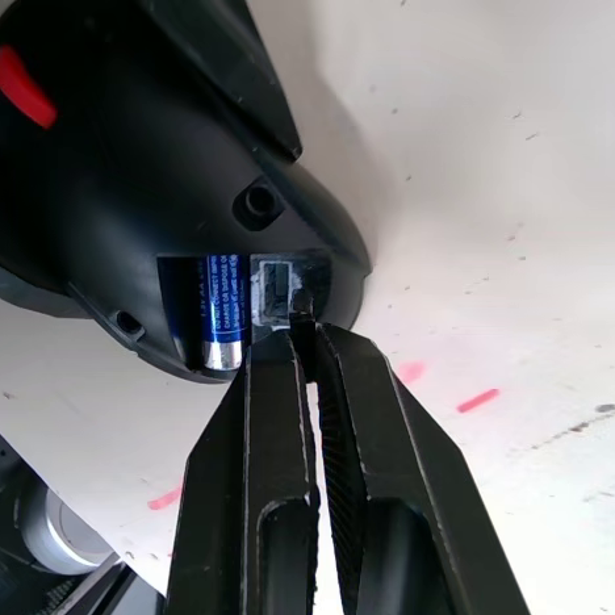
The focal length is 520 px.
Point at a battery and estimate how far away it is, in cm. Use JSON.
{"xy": [224, 272], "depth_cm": 11.6}
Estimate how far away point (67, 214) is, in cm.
10.9
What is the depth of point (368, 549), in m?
0.06
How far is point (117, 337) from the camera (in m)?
0.12
